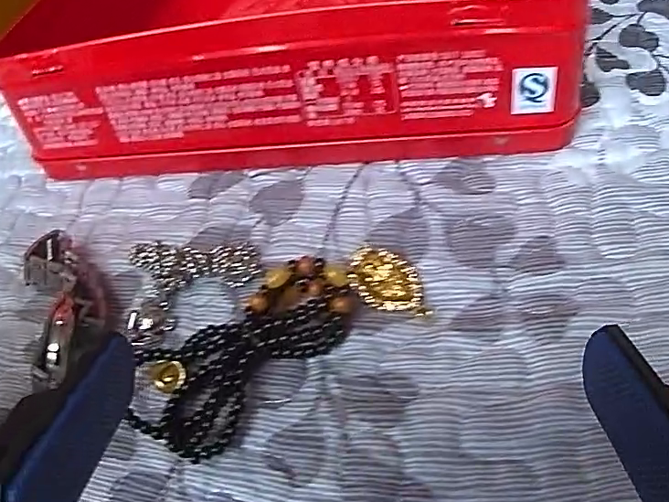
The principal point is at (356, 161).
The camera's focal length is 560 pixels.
1. How many centimetres is the gold pendant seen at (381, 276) from the camera along each axis? The axes are x right, y up, z backward; give signed x, y, z.
0.7, -3.3, -17.6
